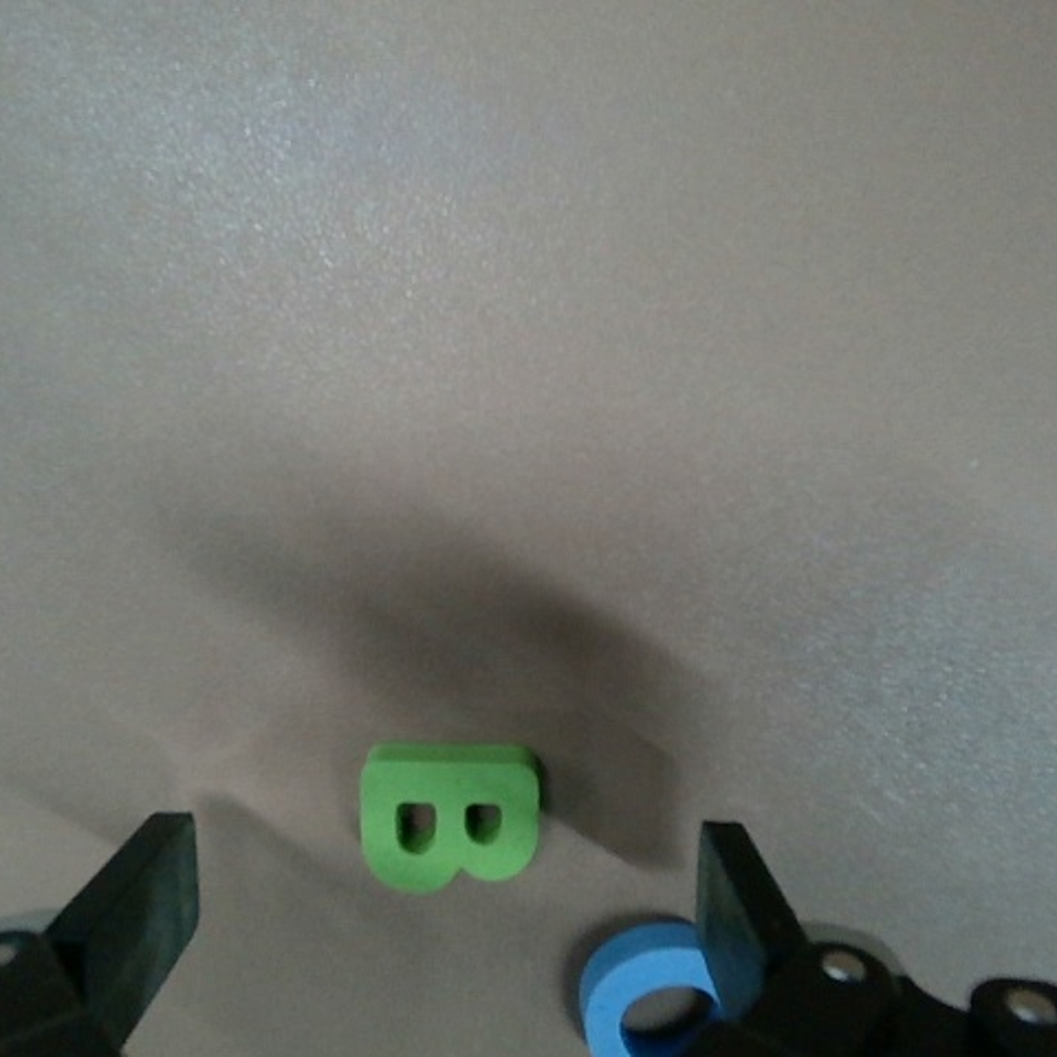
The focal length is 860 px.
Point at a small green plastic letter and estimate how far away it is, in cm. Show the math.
Pixel: (443, 809)
Edges: (362, 816), (538, 816)
Apparent span = 538 − 362 = 176 px
Actual span ≈ 3.0 cm
Depth = focal length × actual span / apparent span = 860 × 3.0 / 176 = 14.7 cm
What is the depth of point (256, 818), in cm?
15.5
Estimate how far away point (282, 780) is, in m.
0.153
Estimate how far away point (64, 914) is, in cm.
11.9
